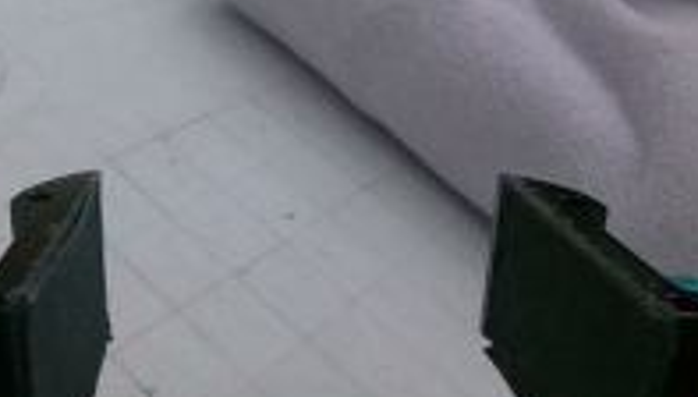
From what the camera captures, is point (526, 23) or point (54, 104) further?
point (526, 23)

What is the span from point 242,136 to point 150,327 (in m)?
0.078

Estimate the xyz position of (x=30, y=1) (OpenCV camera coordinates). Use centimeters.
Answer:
(-10.4, -6.5, 23.9)

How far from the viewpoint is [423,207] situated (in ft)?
0.761

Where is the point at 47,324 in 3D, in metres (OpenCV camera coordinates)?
(-0.030, 0.012, 0.072)

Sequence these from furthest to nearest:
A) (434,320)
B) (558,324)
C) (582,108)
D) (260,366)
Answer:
1. (582,108)
2. (434,320)
3. (260,366)
4. (558,324)

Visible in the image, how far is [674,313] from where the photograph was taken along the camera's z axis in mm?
75

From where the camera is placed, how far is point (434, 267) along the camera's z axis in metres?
0.214

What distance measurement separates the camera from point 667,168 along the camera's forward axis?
0.215m

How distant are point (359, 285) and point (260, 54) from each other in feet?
0.333

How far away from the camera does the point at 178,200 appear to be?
0.197m

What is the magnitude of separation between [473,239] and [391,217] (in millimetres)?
25

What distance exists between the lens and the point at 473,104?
8.99 inches

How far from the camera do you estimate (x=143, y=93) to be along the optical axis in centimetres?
22.5

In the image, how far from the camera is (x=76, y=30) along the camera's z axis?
0.237 m

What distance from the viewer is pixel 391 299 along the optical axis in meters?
0.199

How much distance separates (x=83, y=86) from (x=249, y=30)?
0.248 ft

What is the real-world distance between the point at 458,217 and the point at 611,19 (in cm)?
7.1

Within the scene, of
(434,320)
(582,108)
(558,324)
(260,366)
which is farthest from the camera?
(582,108)

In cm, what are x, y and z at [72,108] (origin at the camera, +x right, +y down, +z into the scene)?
(-7.8, -2.6, 20.9)

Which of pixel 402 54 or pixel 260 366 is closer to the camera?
pixel 260 366
